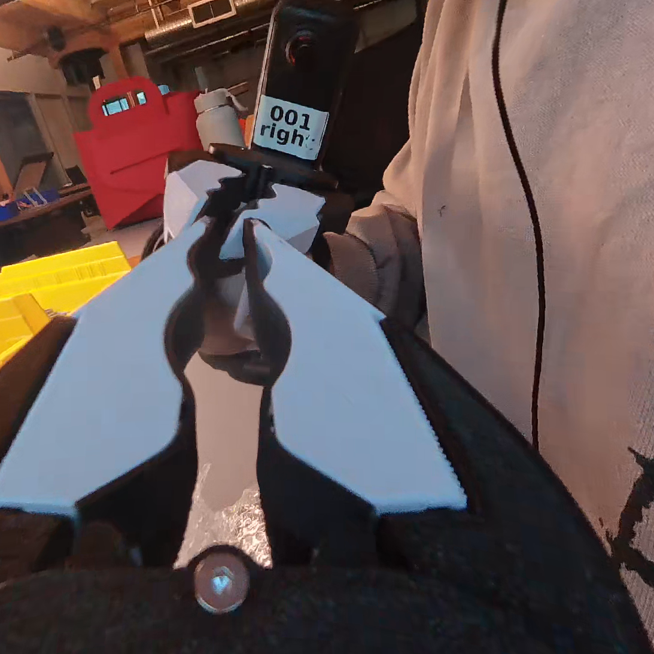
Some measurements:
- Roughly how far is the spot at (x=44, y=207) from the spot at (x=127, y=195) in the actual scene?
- 2397 mm.
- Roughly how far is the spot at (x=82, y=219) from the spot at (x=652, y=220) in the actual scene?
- 4282 mm.
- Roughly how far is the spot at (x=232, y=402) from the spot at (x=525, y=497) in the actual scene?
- 358 mm.
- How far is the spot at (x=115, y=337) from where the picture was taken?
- 86 mm.
